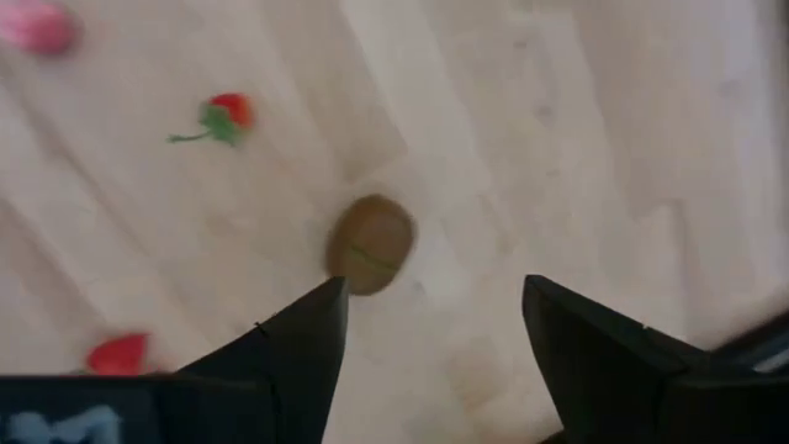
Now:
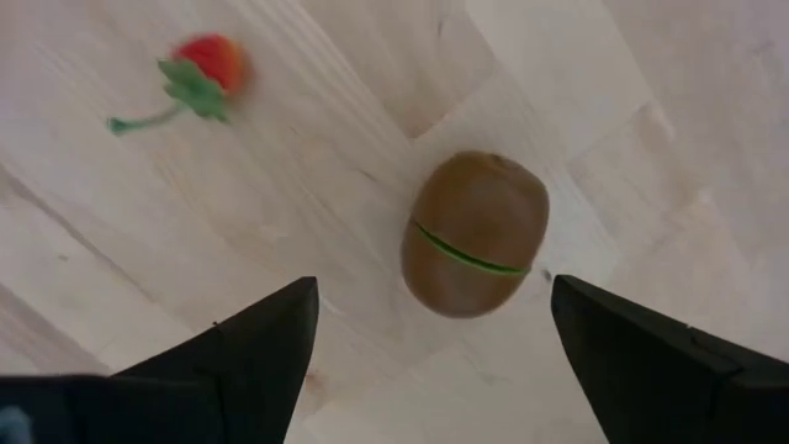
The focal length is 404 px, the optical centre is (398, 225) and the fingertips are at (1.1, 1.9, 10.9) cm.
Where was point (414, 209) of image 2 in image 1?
[338, 225]
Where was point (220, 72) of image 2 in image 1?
[239, 116]
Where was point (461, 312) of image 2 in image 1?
[354, 292]
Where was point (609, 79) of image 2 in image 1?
[467, 172]
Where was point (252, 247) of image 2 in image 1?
[228, 229]
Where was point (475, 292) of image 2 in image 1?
[366, 280]
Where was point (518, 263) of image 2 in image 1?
[395, 267]
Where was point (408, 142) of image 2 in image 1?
[344, 185]
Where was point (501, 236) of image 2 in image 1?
[384, 247]
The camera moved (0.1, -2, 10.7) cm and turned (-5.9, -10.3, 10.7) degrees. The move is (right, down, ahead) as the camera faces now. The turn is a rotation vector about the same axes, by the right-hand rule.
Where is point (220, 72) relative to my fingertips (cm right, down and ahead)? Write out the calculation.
Match in image 1: (239, 116)
Lens distortion: small
Without the rotation = (239, 116) rotated by (5.9, 10.3, -10.7) degrees = (294, 102)
Disparity in x = 294 - 220 = 74 px
Pixels from centre = 294 - 398 = -104 px
Depth = (focal length × move right - pixels from centre × move ahead) / disparity = (404 × 0.1 - (-104) × 10.7) / 74 = (40.4 - (-1112.8)) / 74 = 1153.2 / 74 = 15.6 cm
Right of the camera = (x - centre x) × depth / focal length = (220 - 398) × 15.6 / 404 = -6.9 cm
Down from the camera = (y - centre y) × depth / focal length = (72 - 225) × 15.6 / 404 = -5.9 cm
From the fingertips = (right, down, depth) - fingertips = (-6.9, -5.9, 15.6) - (1.1, 1.9, 10.9) = (-8.0, -7.8, 4.7) cm
Would the fingertips close on that exact spot? no
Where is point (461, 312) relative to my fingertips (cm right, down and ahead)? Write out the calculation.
Match in image 1: (354, 292)
Lens distortion: small
Without the rotation = (354, 292) rotated by (5.9, 10.3, -10.7) degrees = (436, 250)
Disparity in y = 250 - 312 = -62 px
Pixels from centre = 250 - 225 = 25 px
Depth = (focal length × move down - pixels from centre × move ahead) / disparity = (404 × (-2) - 25 × 10.7) / (-62) = (-808 - 267.5) / (-62) = -1075.5 / (-62) = 17.3 cm
Right of the camera = (x - centre x) × depth / focal length = (461 - 398) × 17.3 / 404 = 2.7 cm
Down from the camera = (y - centre y) × depth / focal length = (312 - 225) × 17.3 / 404 = 3.7 cm
From the fingertips = (right, down, depth) - fingertips = (2.7, 3.7, 17.3) - (1.1, 1.9, 10.9) = (1.6, 1.8, 6.4) cm
Would the fingertips close on that exact spot? no
